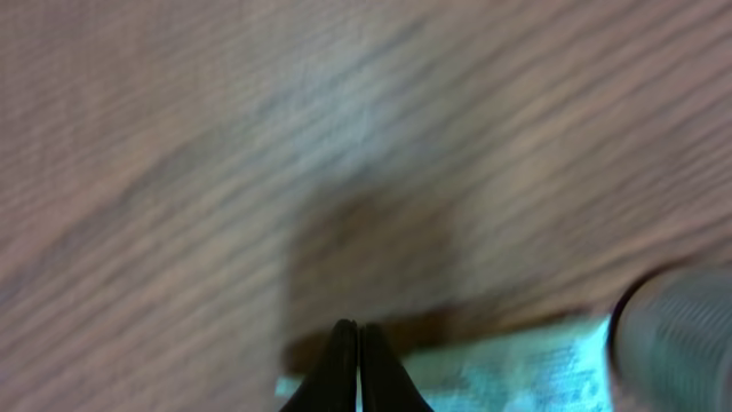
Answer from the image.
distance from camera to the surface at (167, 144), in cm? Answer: 14.8 centimeters
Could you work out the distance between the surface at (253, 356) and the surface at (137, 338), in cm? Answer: 4.9 centimeters
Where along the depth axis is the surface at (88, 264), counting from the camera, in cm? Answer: 15.2 centimeters
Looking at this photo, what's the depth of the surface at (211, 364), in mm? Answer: 154 millimeters
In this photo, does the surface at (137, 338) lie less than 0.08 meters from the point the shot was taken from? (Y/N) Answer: N
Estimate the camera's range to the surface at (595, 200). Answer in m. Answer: 0.147 meters
